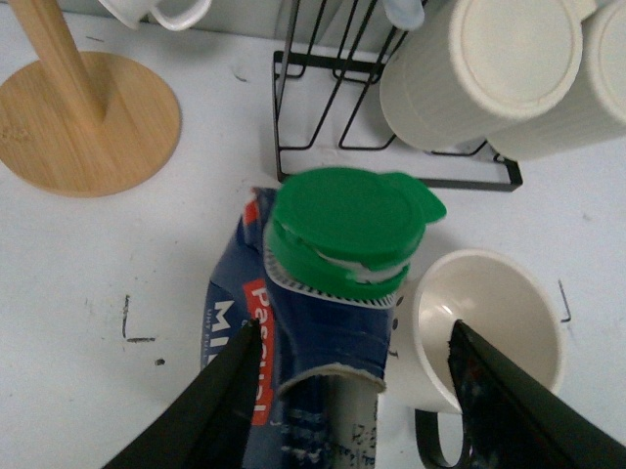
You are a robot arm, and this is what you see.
Q1. What's the distance from my viewpoint to the point at (395, 272)?
A) 90 millimetres B) 49 millimetres C) 27 millimetres D) 163 millimetres
A1. A

Q2. Could you check which is nearer to the camera, the point at (402, 367) or the point at (185, 392)?
A) the point at (402, 367) B) the point at (185, 392)
A2. B

Q3. I need to know: is the point at (409, 405) nearer the camera than the point at (591, 51) is?
A) Yes B) No
A3. B

Q4. Quick one: depth of the point at (519, 149)?
A) 275 millimetres B) 148 millimetres
A4. A

Q5. Give me the range from the camera to the point at (224, 156).
A) 155 millimetres B) 601 millimetres C) 305 millimetres D) 79 millimetres
A5. C

